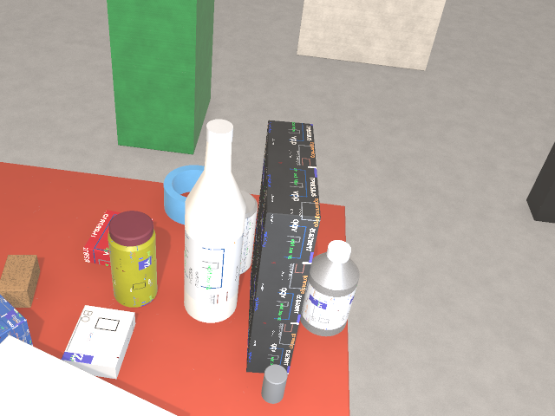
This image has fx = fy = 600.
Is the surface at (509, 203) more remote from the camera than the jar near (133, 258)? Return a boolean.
true
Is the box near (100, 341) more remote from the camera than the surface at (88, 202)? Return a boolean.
false
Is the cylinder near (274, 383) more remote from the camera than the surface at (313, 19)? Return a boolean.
false
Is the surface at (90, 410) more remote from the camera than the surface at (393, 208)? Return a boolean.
false
